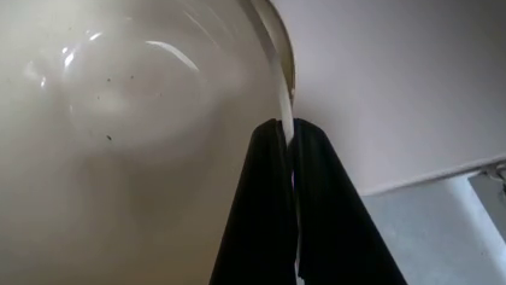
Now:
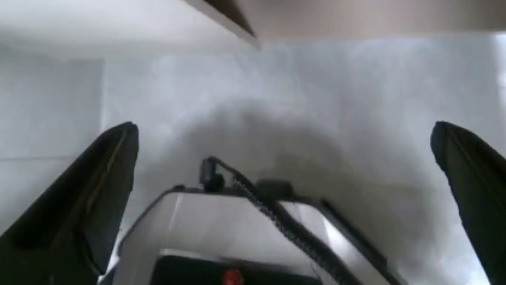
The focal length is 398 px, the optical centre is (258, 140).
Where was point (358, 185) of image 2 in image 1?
out of view
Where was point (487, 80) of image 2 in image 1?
[458, 222]
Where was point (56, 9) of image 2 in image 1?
out of view
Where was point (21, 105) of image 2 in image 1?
out of view
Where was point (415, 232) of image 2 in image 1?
out of view
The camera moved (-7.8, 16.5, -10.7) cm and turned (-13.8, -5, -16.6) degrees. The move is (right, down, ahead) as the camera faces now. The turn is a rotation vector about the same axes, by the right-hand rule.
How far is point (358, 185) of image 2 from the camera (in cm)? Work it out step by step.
Same point in image 1: out of view, so can't triangulate
Depth ≈ 73.5 cm
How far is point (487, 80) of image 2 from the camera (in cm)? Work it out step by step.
Same point in image 1: (458, 222)
Lens distortion: small
With the camera's turn undone = (458, 222) rotated by (13.8, 5, 16.6) degrees = (476, 187)
Disparity in y = 187 − 80 = 107 px
Pixels from centre = 187 − 140 = 47 px
Depth = (focal length × move down − pixels from centre × move ahead) / disparity = (398 × 16.5 − 47 × (-10.7)) / 107 = (6567 − (-502.9)) / 107 = 7069.9 / 107 = 66.1 cm
